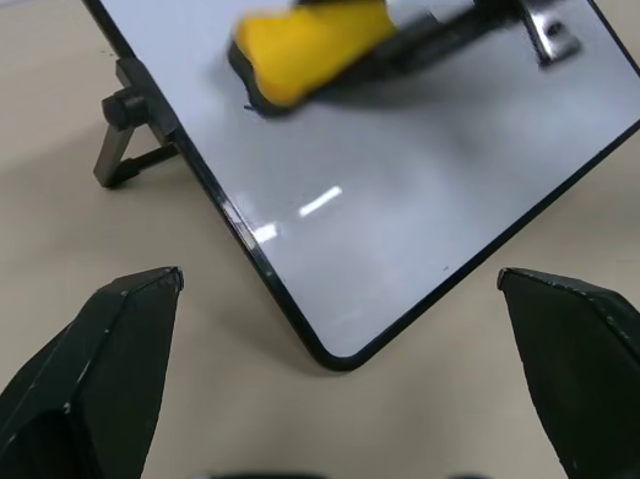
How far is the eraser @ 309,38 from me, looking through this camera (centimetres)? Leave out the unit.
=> 17.9
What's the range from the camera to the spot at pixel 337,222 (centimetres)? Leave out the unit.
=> 19.2
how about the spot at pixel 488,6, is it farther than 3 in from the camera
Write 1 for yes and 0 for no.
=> 1
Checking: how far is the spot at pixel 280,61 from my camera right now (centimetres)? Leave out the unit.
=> 17.4
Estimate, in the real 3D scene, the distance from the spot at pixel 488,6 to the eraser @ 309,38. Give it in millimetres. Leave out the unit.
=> 67
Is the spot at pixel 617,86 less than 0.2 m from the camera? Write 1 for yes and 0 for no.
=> 0
